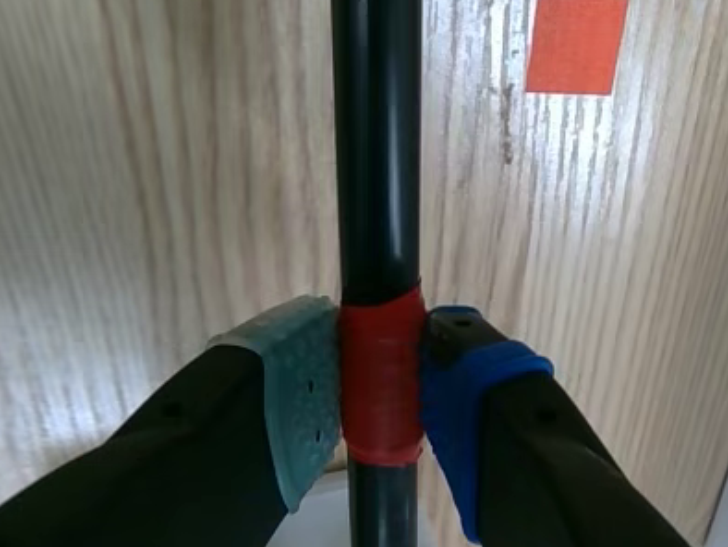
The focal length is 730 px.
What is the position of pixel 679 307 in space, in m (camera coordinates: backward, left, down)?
(-0.178, -0.081, 0.009)

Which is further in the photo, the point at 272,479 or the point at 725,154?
the point at 725,154

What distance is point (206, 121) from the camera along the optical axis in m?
0.13

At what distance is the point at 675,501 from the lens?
21.9 centimetres

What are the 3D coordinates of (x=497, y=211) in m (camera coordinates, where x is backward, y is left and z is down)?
(-0.151, -0.028, -0.013)

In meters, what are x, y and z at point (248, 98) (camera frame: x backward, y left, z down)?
(-0.128, 0.019, -0.030)

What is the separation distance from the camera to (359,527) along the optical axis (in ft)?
0.36

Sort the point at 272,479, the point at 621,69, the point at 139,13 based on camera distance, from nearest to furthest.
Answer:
1. the point at 272,479
2. the point at 139,13
3. the point at 621,69

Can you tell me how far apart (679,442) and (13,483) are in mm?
174

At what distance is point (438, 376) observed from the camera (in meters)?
0.09

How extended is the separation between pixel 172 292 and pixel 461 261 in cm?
5.9

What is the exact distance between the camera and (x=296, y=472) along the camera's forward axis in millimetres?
100

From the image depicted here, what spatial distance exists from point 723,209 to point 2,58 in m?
0.15

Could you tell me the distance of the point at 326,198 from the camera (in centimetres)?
14.0

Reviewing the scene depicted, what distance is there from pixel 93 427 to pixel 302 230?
0.194 ft

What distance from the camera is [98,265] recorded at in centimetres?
13.6

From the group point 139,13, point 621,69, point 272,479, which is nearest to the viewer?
point 272,479

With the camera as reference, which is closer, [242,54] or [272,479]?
[272,479]

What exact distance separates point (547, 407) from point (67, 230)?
0.09 m

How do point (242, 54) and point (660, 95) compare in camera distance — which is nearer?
point (242, 54)

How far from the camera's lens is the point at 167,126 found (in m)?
0.13

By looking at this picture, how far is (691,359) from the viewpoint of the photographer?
189mm

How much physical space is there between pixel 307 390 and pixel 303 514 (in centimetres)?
7.6
